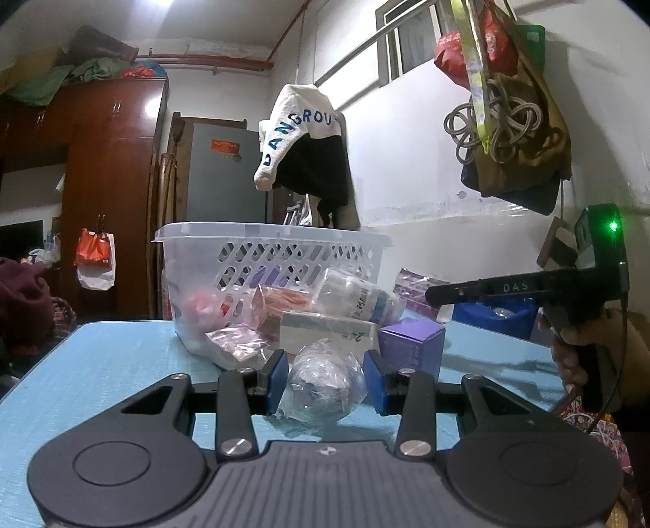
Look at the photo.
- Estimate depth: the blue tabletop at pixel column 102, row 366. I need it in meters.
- 0.221 meters
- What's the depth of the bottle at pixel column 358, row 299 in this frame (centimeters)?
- 23.7 centimeters
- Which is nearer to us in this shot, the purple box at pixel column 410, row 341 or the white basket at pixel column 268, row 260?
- The purple box
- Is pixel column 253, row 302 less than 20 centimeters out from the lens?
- No
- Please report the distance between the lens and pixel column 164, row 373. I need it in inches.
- 9.2 inches
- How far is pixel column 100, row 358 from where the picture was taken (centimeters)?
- 23.7 centimeters
